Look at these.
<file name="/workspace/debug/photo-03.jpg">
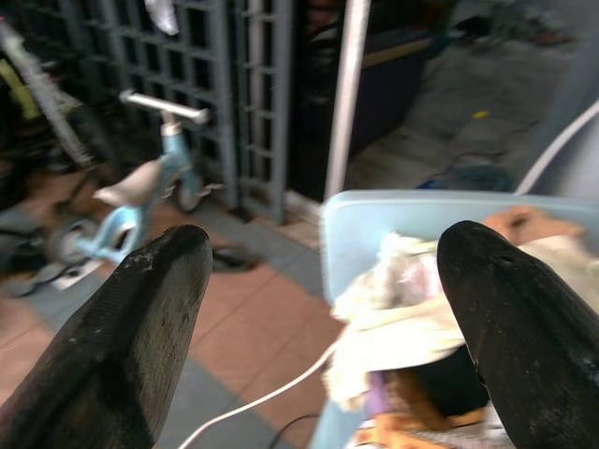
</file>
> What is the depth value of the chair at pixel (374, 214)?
I'd say 486 mm.
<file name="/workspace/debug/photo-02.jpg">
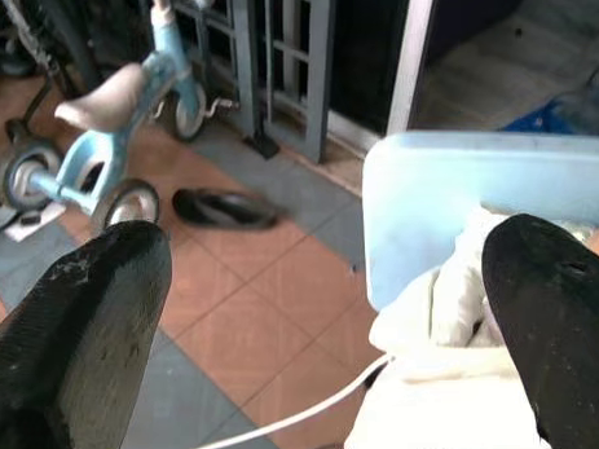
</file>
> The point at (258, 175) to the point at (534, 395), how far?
I'd say 1193 mm.
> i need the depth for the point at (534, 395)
That's 82 mm.
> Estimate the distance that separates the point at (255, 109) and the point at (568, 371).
Estimated: 1210 mm.
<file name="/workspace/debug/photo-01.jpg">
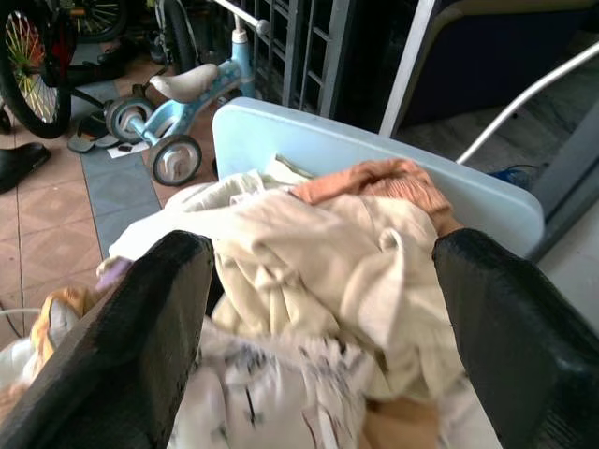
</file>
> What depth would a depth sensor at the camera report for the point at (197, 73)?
It's 1070 mm away.
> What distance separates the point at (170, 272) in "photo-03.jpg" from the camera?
It's roughly 74 mm from the lens.
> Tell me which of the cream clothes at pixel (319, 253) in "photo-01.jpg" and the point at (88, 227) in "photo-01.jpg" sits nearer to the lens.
The cream clothes at pixel (319, 253) in "photo-01.jpg" is closer.
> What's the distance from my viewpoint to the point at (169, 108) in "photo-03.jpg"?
The point at (169, 108) in "photo-03.jpg" sits about 1115 mm away.
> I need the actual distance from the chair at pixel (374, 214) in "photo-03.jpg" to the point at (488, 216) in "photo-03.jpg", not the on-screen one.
Close to 141 mm.
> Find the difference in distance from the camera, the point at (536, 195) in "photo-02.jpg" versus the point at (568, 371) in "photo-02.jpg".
327 mm behind.
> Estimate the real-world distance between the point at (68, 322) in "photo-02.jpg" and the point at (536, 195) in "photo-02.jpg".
Roughly 396 mm.
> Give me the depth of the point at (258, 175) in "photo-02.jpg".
The camera is 1258 mm from the point at (258, 175) in "photo-02.jpg".
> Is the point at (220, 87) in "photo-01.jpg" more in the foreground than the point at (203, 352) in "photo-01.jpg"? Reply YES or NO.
NO.
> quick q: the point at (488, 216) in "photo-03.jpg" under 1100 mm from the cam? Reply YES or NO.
YES.
